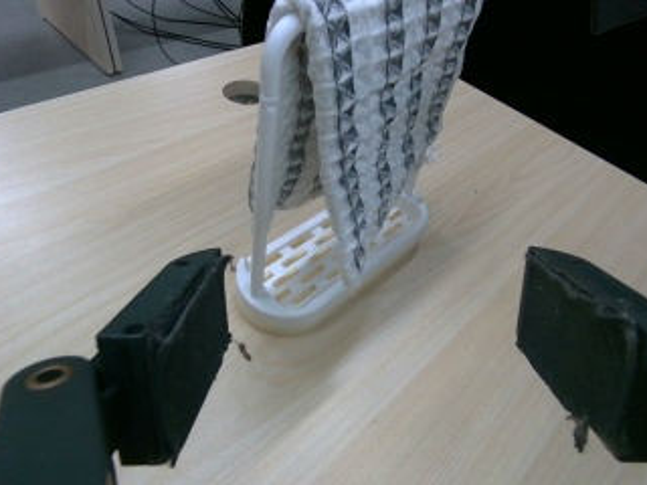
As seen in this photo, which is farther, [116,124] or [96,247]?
[116,124]

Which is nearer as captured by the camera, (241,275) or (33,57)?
(241,275)

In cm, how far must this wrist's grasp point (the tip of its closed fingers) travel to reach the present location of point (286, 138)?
10.4

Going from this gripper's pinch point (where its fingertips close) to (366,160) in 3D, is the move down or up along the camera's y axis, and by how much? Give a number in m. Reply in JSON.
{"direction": "up", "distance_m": 0.046}

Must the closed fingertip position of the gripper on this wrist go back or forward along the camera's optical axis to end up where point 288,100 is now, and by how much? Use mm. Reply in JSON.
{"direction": "forward", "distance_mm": 65}

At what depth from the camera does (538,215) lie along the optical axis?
39.6 cm

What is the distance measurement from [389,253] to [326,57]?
18.2 cm

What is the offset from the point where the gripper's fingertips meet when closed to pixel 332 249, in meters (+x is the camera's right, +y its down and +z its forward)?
(-0.007, -0.002, 0.208)

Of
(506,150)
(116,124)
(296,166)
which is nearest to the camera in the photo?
(296,166)

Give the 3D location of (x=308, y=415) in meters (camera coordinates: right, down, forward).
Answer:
(-0.008, 0.099, 0.251)

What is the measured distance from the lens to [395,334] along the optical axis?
294 millimetres

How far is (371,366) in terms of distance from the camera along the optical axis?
276mm

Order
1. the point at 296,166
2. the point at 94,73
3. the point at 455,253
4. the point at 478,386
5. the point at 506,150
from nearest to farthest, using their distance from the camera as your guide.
the point at 296,166 → the point at 478,386 → the point at 455,253 → the point at 506,150 → the point at 94,73

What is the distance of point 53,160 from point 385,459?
0.338m

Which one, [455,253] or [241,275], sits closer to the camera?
[241,275]

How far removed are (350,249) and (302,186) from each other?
0.169 feet

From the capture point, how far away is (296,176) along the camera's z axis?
227 millimetres

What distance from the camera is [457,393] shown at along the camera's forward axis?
0.271m

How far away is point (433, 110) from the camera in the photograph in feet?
0.871

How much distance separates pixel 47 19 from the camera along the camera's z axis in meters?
1.757

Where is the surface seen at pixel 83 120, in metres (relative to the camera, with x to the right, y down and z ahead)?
(-0.217, -0.111, 0.405)

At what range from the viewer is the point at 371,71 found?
176mm

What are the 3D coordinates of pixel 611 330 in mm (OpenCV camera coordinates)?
(41, 12, 60)

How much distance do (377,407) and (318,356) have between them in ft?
0.153

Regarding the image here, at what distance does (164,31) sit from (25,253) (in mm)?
1813

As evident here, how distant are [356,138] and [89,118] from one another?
32.5 cm

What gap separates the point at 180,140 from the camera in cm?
40.1
